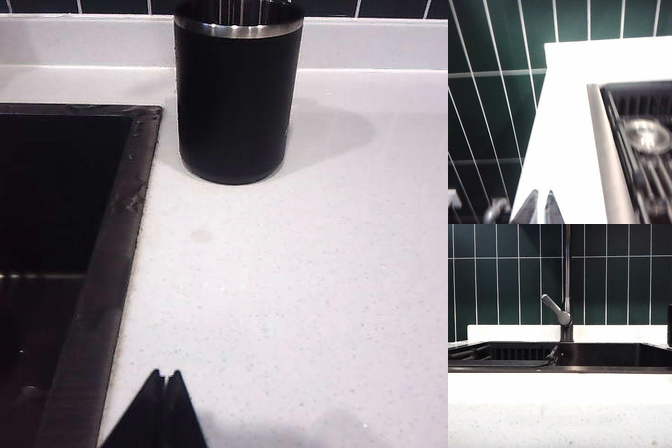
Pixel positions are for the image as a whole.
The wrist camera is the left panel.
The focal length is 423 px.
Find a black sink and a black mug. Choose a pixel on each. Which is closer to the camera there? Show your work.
Black sink: pixel (9, 233), depth ≈ 47.0 cm
Black mug: pixel (234, 88), depth ≈ 26.9 cm
Depths: 26.9 < 47.0
Answer: black mug
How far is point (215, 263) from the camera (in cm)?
25.1
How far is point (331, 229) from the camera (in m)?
0.278
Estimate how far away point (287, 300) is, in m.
0.230
